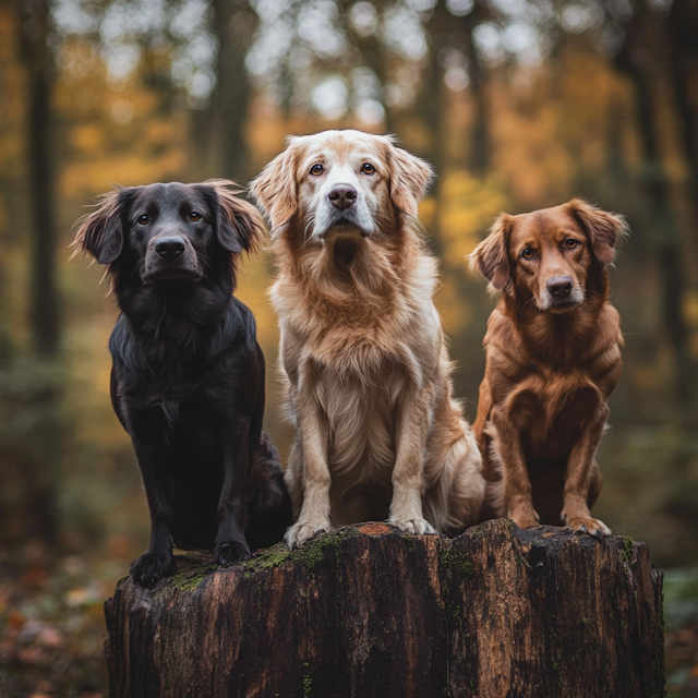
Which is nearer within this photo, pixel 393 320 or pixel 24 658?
pixel 393 320

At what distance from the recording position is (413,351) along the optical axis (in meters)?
3.47

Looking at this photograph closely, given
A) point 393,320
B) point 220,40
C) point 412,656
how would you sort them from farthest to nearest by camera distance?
point 220,40
point 393,320
point 412,656

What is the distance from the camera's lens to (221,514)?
3.08m

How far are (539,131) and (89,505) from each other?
8.84 meters

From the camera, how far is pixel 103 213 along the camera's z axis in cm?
325

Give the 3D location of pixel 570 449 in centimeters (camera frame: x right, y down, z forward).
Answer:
(116, 53, 370)

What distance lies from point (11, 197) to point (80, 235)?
8216 mm

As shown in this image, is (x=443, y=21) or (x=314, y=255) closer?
(x=314, y=255)

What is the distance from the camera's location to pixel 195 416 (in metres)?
3.09

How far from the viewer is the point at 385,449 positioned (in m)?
3.58

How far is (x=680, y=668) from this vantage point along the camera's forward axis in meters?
4.97

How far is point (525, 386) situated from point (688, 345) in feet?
25.7

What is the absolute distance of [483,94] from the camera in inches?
416

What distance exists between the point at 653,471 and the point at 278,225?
280 inches

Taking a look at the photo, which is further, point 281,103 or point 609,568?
point 281,103

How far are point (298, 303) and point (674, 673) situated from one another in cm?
368

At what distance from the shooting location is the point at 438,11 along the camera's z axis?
962 centimetres

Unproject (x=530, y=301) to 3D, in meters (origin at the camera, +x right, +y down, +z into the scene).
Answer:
(0.93, -0.24, 3.63)

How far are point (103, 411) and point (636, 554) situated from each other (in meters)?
8.01

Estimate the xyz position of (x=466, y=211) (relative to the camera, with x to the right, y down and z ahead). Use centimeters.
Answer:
(152, -179, 917)

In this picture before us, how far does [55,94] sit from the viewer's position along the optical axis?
385 inches

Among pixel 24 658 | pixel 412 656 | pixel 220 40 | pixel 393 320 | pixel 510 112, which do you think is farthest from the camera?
pixel 510 112
